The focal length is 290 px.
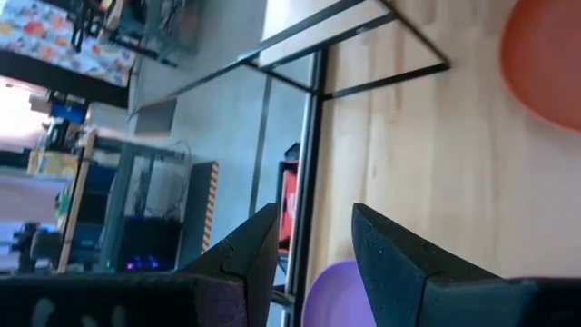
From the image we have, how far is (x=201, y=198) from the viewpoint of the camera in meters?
2.685

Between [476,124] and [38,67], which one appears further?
[38,67]

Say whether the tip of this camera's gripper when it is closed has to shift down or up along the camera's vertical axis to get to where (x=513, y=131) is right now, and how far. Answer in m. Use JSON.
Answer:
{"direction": "up", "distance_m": 0.055}

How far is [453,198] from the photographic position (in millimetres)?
332

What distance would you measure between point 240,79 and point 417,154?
240.5 cm

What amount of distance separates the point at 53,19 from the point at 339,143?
4927 mm

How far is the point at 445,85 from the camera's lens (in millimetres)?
363

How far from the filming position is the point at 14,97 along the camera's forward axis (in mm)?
3694

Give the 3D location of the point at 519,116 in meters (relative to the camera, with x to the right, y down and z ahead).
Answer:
(0.235, -0.051, 0.301)

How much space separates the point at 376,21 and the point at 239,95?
2369mm

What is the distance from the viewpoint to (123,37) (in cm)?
350.3

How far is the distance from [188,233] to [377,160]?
2675 millimetres

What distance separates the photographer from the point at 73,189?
8.237 ft

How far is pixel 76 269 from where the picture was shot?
2624 mm

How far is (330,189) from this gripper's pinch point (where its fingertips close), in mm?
357

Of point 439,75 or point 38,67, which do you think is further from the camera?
point 38,67

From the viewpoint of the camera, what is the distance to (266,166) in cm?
206.9

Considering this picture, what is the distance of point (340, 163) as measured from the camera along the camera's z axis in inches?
18.05

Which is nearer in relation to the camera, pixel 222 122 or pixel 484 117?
pixel 484 117

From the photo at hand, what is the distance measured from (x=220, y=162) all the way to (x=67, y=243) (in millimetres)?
1452

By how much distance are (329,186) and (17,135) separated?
15.423ft

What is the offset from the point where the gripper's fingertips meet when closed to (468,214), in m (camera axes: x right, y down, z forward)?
(0.182, 0.034, 0.208)

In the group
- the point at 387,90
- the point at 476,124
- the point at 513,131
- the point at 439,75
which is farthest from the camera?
the point at 387,90

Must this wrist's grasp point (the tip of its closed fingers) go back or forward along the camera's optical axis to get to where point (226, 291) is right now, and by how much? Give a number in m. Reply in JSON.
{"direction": "back", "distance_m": 0.064}

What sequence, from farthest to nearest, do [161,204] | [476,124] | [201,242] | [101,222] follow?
[161,204] > [101,222] > [201,242] > [476,124]

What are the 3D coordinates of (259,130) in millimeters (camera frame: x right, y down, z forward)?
(-250, -268, 2216)

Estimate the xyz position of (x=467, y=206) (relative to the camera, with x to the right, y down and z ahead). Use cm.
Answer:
(19.3, 4.5, 32.0)
